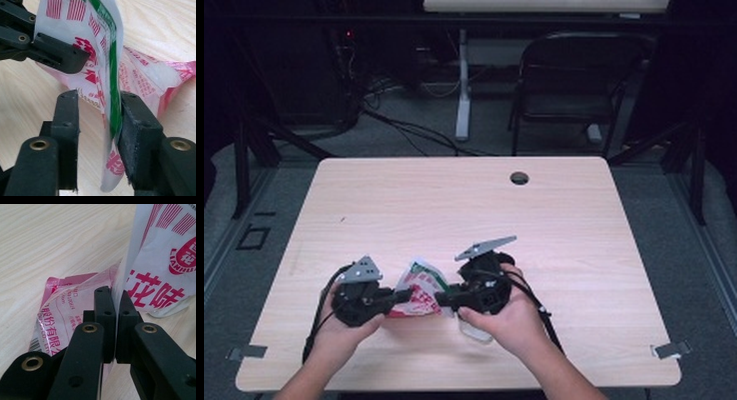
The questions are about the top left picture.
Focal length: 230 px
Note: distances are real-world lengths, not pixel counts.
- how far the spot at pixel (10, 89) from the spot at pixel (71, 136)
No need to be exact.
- The estimated distance from the spot at pixel (71, 136) to the spot at pixel (10, 89) is 0.26m.
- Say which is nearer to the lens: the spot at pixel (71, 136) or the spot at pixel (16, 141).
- Comparing the spot at pixel (71, 136) with the spot at pixel (16, 141), the nearer to the camera is the spot at pixel (71, 136).
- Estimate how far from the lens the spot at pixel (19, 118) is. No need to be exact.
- In this image, the depth of the spot at pixel (19, 118) is roughly 0.28m.
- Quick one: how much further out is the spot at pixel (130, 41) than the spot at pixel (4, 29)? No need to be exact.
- Relative to the spot at pixel (4, 29), the spot at pixel (130, 41) is further back by 0.14m.
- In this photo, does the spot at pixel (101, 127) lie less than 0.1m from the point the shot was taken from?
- No
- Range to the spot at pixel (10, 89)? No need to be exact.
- The depth of the spot at pixel (10, 89) is 0.30m.
